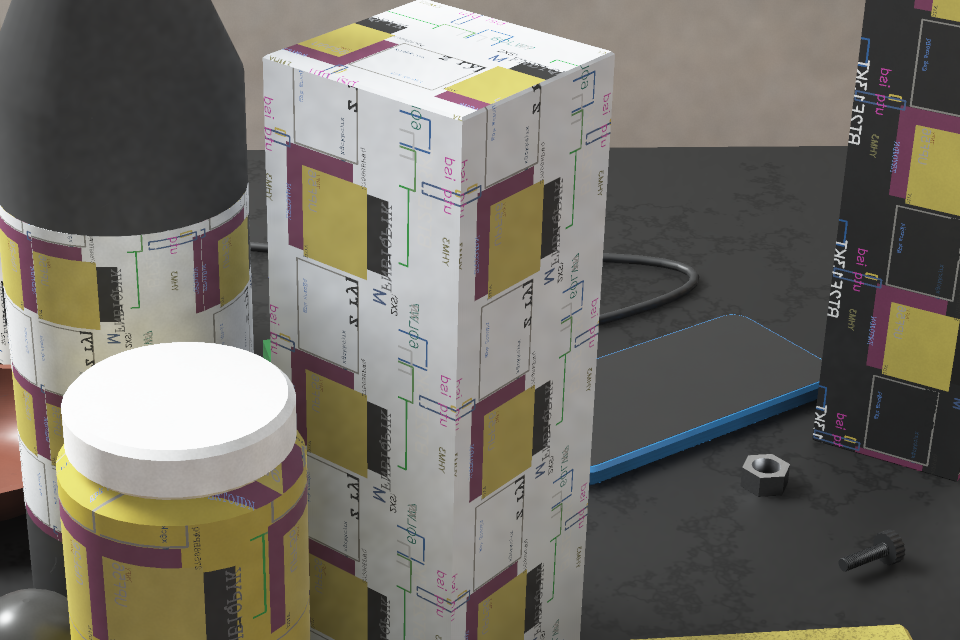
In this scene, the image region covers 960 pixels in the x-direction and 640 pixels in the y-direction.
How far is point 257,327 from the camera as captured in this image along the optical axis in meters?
0.83

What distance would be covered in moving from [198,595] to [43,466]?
0.12m

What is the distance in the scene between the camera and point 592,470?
72.5 centimetres

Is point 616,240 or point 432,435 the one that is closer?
point 432,435

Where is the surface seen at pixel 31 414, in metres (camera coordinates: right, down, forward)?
(-0.139, 0.029, 0.602)

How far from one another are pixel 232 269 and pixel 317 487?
2.79 inches

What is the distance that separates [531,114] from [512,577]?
0.15 meters

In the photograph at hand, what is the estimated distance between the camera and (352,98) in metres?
0.52

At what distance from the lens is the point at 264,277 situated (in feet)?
2.88

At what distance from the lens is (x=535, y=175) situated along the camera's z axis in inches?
21.05

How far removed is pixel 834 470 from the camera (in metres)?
0.74

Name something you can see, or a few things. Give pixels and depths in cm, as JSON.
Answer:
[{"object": "jar", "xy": [184, 498], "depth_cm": 50.2}]

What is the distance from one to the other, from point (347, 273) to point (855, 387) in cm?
26.8

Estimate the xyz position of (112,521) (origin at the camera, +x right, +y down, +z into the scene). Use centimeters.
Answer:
(-9.5, 5.2, 50.4)

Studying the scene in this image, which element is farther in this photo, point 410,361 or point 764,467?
point 764,467

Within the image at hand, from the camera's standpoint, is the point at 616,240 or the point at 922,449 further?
the point at 616,240

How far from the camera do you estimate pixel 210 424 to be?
0.51 metres

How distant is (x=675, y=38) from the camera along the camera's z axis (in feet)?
3.77
